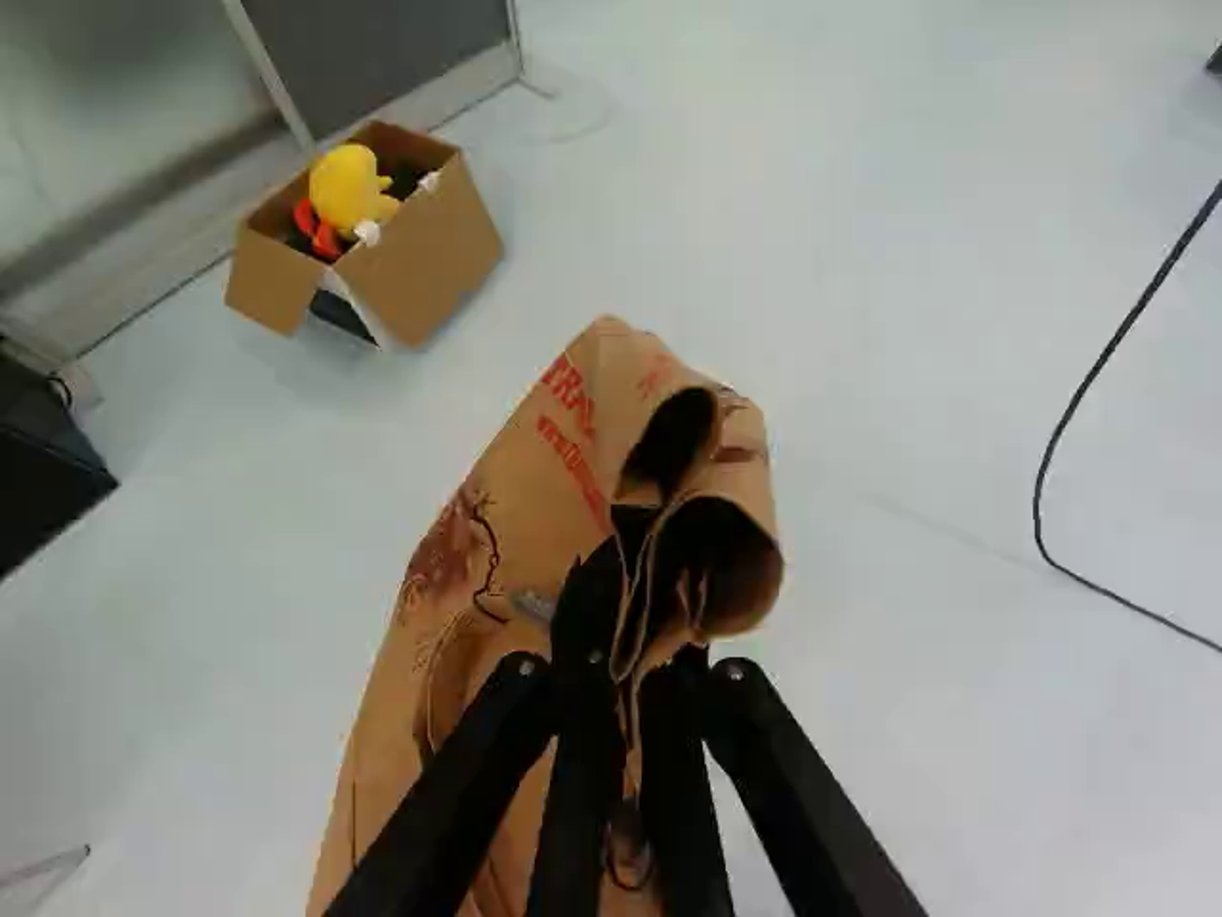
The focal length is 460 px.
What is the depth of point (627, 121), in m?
1.707
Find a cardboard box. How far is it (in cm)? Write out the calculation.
Position in the image: (434, 253)
Edge pixels: (272, 329), (469, 171)
Size in the image = √((469 - 272)² + (329 - 171)²) = 253 px
Actual size ≈ 59.1 cm
Depth = focal length × actual size / size in the image = 460 × 59.1 / 253 = 107.5 cm
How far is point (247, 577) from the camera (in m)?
0.971
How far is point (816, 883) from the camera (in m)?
0.085
